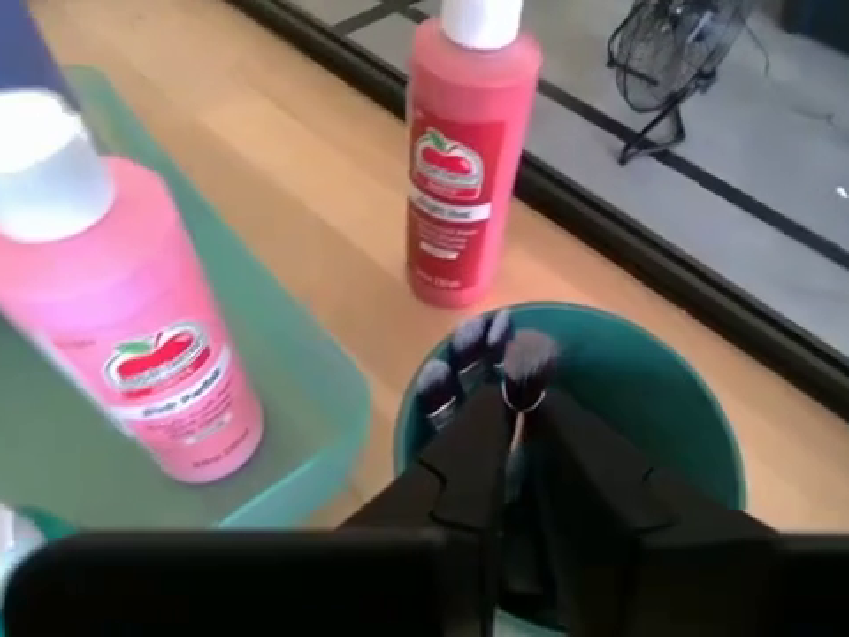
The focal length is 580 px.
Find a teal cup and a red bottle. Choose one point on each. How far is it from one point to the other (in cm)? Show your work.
Teal cup: pixel (650, 399), depth ≈ 16.5 cm
Red bottle: pixel (471, 151), depth ≈ 22.3 cm
Offset across the image ≈ 10.1 cm
Depth offset = 22.3 − 16.5 = 5.8 cm
Straight-line distance = √(offset across the image² + depth offset²) = √(10.1² + 5.8²) = 11.6 cm
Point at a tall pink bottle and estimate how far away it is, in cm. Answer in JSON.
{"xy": [101, 337], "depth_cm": 14.7}
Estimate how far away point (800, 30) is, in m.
2.226
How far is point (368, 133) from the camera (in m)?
0.383
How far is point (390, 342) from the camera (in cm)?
29.3
